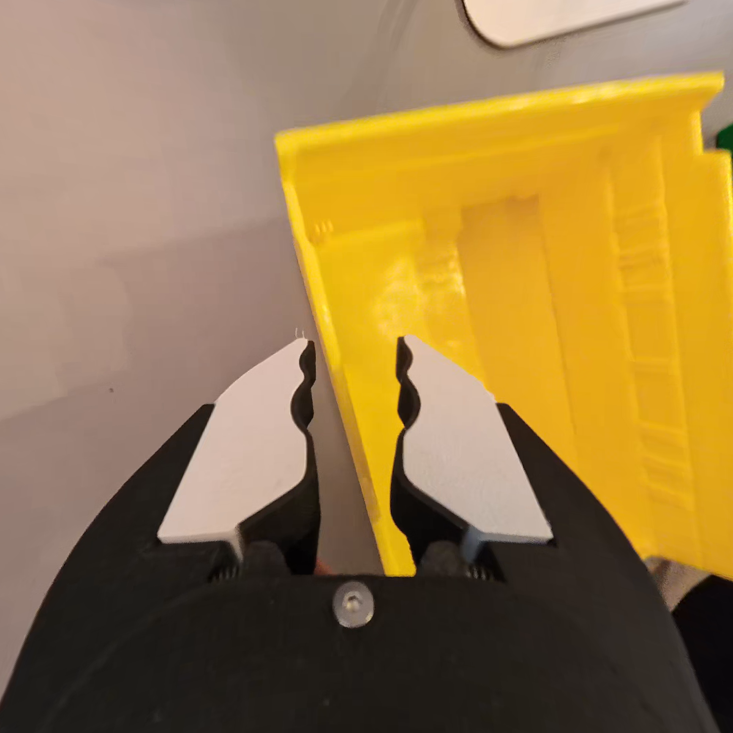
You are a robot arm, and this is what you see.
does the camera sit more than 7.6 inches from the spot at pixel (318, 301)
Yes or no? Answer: no
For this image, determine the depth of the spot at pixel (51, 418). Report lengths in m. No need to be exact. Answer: 0.19 metres
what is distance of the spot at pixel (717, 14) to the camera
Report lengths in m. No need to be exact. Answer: 0.29 metres
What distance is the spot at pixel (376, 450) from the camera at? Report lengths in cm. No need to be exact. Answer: 24 centimetres
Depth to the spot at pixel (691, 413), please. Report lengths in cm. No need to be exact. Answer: 21 centimetres
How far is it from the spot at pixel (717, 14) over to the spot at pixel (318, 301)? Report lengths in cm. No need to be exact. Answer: 44 centimetres
